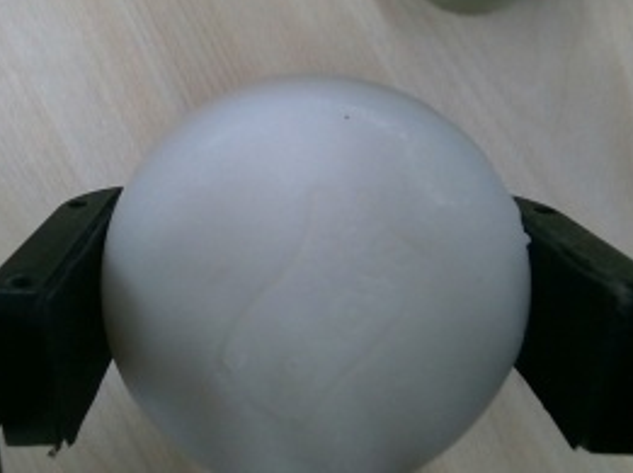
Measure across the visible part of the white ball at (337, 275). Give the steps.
Actual span ≈ 6.2 cm
Edges: (105, 275), (527, 275)
Apparent span = 527 - 105 = 422 px
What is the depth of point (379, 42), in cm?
14.9
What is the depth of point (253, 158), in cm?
7.0
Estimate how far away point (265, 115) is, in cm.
7.2
